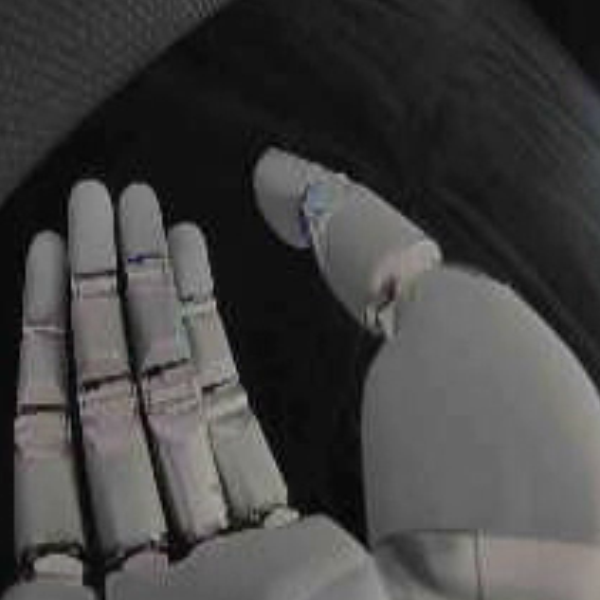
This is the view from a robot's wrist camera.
Q1. Compare the depth of point (x=1, y=72) and point (x=35, y=109). Which is farther? Reply in plain English.
A1. For point (x=1, y=72) versus point (x=35, y=109), the deeper object is point (x=35, y=109).

Q2. What depth would a depth sensor at the camera report for point (x=21, y=72)? Answer in inches. Reply in plain English.
A2. Point (x=21, y=72) has a depth from the camera of 6.9 in.

Q3. Distance of point (x=1, y=72) relative to point (x=21, y=72)? Answer in inches. Reply in plain English.
A3. Point (x=21, y=72) and point (x=1, y=72) sit about 0.6 in from each other.

Q4. Depth reading at point (x=140, y=38)? Answer in inches. Reply in plain English.
A4. In camera coordinates, point (x=140, y=38) has a depth of 10.7 in.

